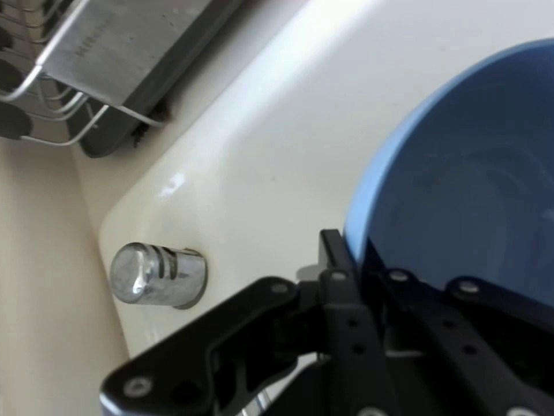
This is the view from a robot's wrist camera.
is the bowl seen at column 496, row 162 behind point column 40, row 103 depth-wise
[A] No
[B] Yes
A
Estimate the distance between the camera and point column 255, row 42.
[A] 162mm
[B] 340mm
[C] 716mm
B
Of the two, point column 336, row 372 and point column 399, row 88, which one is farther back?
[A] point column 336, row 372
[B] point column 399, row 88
B
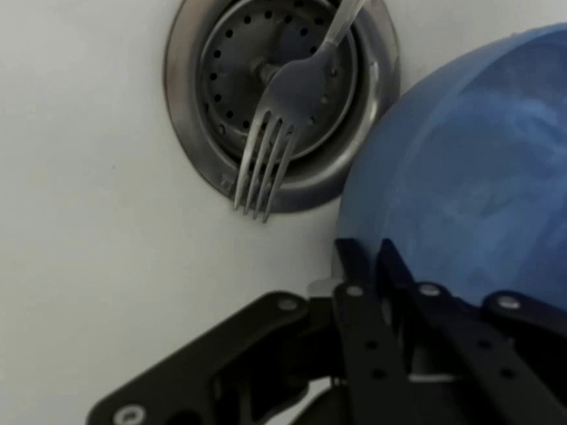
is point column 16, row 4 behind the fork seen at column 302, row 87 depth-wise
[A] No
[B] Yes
A
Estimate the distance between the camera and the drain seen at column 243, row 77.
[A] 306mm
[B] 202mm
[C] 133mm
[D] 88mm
B
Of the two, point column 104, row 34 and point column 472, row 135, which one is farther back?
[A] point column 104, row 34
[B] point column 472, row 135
B
